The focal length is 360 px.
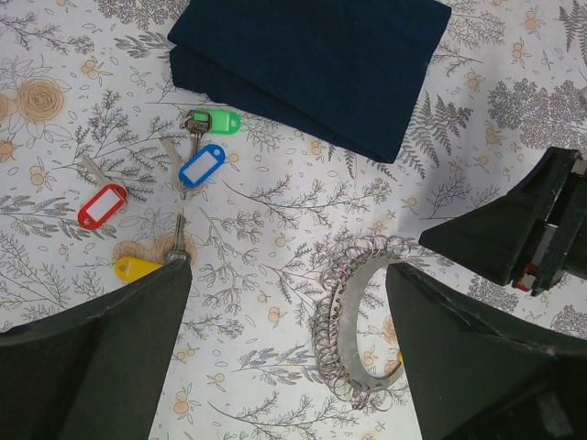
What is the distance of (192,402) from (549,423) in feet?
1.050

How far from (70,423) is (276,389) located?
0.280 meters

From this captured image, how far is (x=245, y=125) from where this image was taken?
0.335 metres

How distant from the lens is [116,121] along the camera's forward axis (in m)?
0.323

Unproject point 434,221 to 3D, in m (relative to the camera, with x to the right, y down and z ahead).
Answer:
(0.137, -0.003, 0.351)

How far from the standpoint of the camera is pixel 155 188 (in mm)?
324

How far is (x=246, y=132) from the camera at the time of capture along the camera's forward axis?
0.335m

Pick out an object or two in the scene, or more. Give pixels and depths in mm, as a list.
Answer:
- dark blue folded cloth (312,63): 318 mm

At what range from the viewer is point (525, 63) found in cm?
36.9

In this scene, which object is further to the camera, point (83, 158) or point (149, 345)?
point (83, 158)

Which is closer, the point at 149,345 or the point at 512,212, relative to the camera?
the point at 149,345

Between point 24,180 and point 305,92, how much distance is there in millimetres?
262

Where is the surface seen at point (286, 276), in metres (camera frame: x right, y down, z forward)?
(-0.009, 0.048, 0.333)

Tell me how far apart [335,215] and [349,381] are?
0.158 m

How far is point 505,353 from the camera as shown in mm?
68

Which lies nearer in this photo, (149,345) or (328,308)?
(149,345)

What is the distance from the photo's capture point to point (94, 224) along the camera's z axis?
315 millimetres

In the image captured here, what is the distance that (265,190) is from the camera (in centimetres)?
33.4
